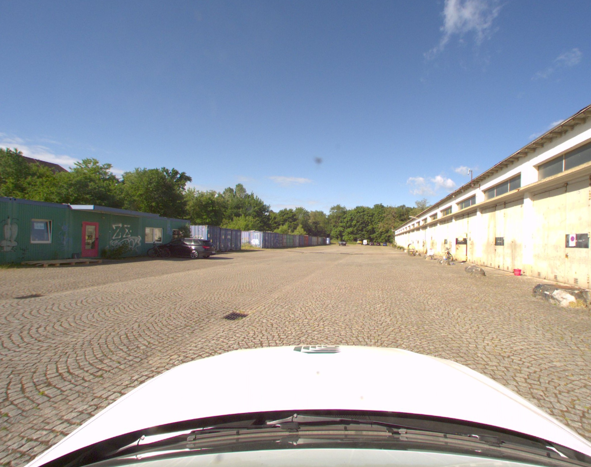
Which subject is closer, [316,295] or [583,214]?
[316,295]

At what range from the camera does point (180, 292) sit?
8.17 meters

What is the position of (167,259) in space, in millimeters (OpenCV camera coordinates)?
(-8659, 1761, 19706)

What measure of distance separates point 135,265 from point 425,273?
15.1 m

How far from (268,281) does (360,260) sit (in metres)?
13.8

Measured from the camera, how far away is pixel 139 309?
20.3 ft

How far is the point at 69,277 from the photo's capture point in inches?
427

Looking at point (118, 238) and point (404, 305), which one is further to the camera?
point (118, 238)

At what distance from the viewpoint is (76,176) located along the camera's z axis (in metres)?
37.6

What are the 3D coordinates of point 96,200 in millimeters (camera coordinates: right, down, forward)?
(-25111, -4064, 37411)

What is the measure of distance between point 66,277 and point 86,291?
136 inches

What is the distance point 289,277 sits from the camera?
1209cm

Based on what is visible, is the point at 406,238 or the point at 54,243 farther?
the point at 406,238

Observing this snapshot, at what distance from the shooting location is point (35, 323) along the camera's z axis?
16.8 feet

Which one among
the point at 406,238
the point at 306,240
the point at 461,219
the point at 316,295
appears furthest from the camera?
the point at 306,240

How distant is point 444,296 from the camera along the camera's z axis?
24.5 ft

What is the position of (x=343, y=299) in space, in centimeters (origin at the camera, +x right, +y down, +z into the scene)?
(132, 175, 736)

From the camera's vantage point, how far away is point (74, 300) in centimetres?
706

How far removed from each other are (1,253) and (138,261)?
18.9 feet

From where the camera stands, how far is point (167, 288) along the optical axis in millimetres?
8932

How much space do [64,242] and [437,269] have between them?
20.0 m

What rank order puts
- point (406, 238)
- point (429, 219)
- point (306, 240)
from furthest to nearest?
point (306, 240)
point (406, 238)
point (429, 219)

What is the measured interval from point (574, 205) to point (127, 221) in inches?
922
